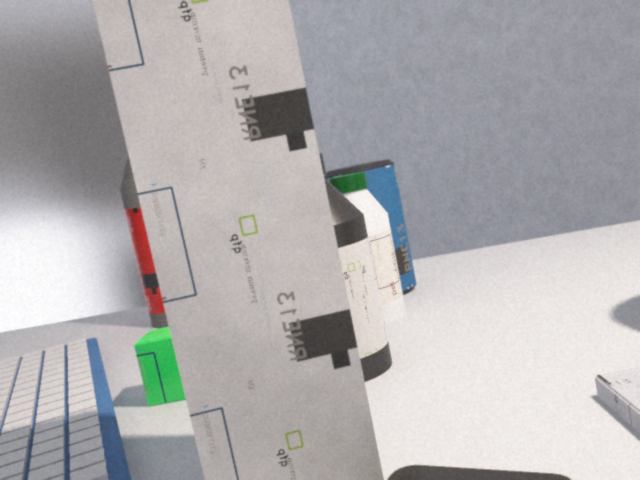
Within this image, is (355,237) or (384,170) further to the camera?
(384,170)

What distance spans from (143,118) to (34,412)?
0.894ft

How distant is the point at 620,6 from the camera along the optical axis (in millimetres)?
3292

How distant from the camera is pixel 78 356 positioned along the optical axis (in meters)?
0.555

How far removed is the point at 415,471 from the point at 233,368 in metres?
0.084

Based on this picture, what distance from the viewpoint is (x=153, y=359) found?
0.440 m

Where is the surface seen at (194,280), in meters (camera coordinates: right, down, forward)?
(-0.047, 0.015, 0.253)

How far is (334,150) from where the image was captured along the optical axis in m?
4.798

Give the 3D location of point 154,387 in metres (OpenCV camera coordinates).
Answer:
(-0.108, 0.096, 0.443)

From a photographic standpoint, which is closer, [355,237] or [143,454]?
[143,454]

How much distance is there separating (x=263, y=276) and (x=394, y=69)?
420.5 centimetres

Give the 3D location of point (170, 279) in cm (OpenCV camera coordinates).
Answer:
(-5.5, 1.5, 25.1)

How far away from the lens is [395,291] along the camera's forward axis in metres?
0.536

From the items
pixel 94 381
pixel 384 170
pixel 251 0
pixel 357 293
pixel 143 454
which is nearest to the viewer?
pixel 251 0

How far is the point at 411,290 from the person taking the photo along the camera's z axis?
0.622 m

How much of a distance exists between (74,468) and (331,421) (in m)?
0.138

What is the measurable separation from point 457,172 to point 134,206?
364.0cm

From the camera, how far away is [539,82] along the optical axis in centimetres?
365.7

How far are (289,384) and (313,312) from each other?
2.9 cm

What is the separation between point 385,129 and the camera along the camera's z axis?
4445 mm

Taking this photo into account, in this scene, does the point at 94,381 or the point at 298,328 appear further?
the point at 94,381

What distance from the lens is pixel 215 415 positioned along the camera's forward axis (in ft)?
0.849

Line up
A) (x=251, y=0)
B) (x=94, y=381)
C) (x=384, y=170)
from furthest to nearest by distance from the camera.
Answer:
(x=384, y=170) > (x=94, y=381) > (x=251, y=0)
